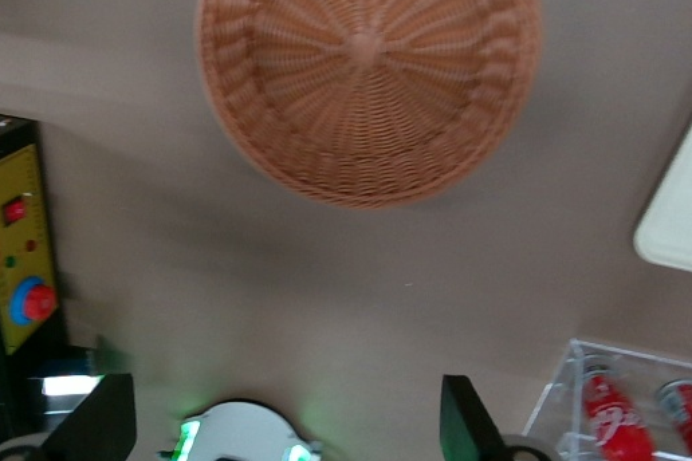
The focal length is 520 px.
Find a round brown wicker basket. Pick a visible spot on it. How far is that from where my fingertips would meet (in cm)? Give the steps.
Where the fingertips would meet: pixel (292, 382), depth ~ 16.3 cm
Round brown wicker basket: pixel (370, 14), depth ~ 47.5 cm
Ahead = object depth - fingertip depth = 47.5 - 16.3 = 31.2 cm
Right of the fingertips ~ 4.9 cm
Down from the fingertips ~ -23.7 cm
Distance = sqrt(ahead**2 + right**2 + down**2) = sqrt(31.2**2 + 4.9**2 + (-23.7)**2) = 39.5 cm
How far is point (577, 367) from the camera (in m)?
0.607
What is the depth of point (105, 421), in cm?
12.8
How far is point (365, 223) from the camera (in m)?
0.581
